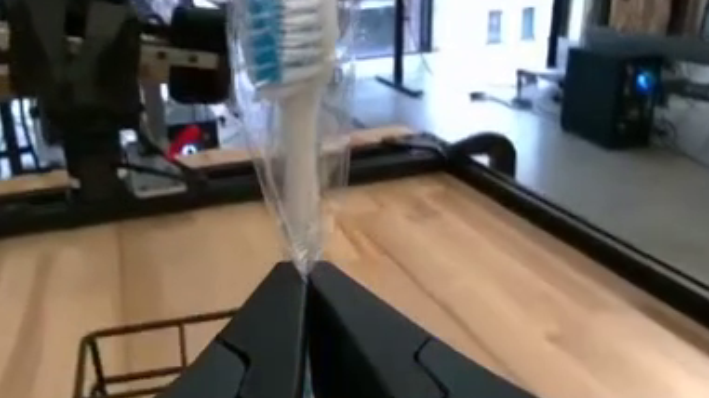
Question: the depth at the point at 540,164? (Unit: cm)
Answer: 295.6 cm

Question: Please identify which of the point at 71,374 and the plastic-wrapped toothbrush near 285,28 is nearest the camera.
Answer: the plastic-wrapped toothbrush near 285,28

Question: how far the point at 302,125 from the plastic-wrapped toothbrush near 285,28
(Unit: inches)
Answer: 0.7 in

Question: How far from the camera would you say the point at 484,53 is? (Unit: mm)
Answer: 4918 mm

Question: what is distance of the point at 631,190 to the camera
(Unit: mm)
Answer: 2701 mm

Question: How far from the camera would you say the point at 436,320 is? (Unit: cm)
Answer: 41.3 cm

